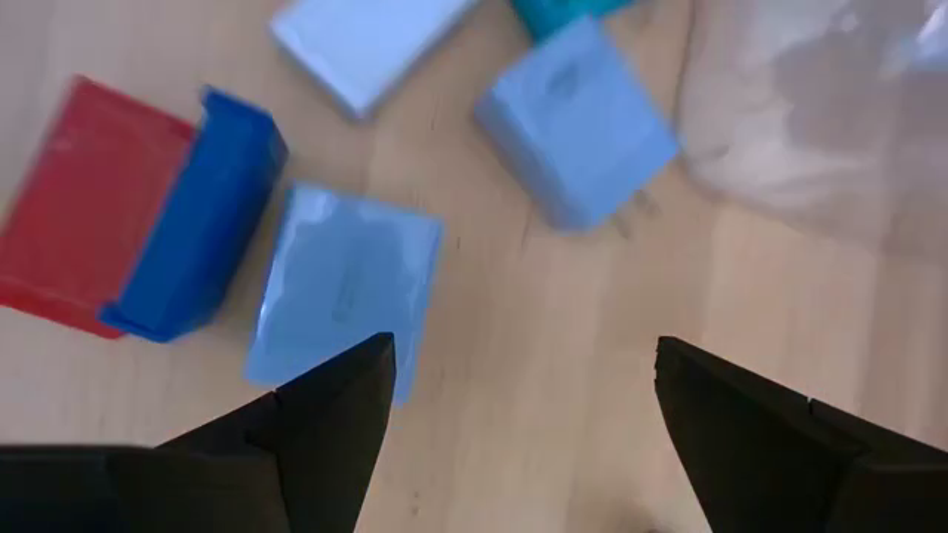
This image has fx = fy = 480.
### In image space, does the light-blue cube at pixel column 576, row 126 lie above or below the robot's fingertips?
Above.

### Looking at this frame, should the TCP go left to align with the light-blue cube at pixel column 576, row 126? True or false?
False.

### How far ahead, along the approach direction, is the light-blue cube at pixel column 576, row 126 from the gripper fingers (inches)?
2.2 in.

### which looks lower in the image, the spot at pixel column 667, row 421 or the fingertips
The spot at pixel column 667, row 421.

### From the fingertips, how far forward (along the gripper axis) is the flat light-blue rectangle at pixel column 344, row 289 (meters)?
0.027 m.

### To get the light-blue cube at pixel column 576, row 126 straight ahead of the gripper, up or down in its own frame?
Up.

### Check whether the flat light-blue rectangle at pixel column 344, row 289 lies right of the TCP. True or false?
False.

